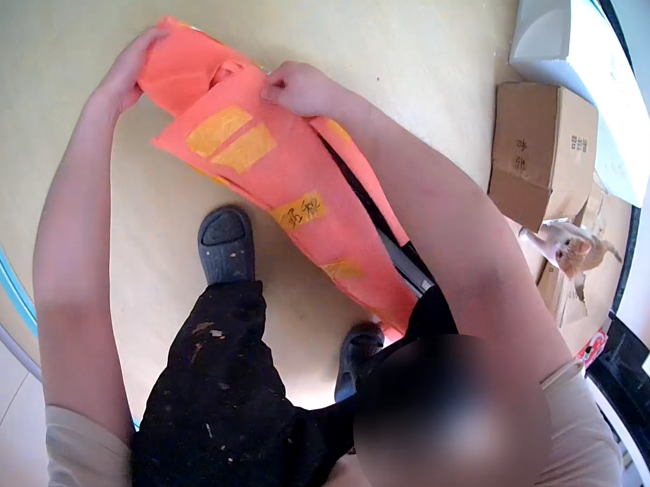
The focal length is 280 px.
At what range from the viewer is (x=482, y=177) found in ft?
1.890

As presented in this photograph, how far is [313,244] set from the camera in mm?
456

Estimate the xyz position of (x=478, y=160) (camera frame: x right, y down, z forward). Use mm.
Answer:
(354, -187, 558)

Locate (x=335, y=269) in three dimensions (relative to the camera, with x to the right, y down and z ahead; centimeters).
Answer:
(1.8, 4.4, 48.5)

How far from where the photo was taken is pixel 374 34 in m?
0.417

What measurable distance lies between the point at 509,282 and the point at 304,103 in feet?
0.946

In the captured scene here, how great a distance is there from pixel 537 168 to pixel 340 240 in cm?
42.7

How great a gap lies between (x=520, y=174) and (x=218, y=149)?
572 millimetres

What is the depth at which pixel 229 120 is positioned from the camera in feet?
1.099

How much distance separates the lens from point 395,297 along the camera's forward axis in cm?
50.2

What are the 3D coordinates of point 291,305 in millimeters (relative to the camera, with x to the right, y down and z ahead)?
(-74, 140, 624)

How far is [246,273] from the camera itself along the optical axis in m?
0.517

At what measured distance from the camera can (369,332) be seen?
2.250 feet

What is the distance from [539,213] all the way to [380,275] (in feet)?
1.188

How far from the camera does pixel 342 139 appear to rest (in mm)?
368

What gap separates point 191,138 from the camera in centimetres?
32.3
